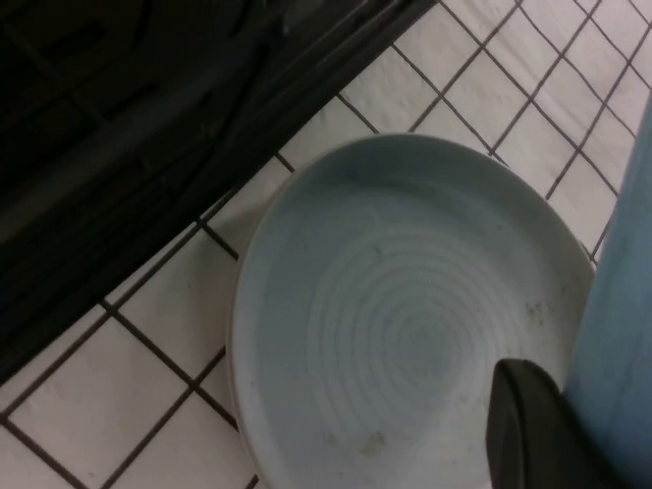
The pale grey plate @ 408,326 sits 30.1 cm from the camera.
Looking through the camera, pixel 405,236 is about 31.4 cm away.
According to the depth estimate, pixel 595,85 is 46.5 cm from the camera.
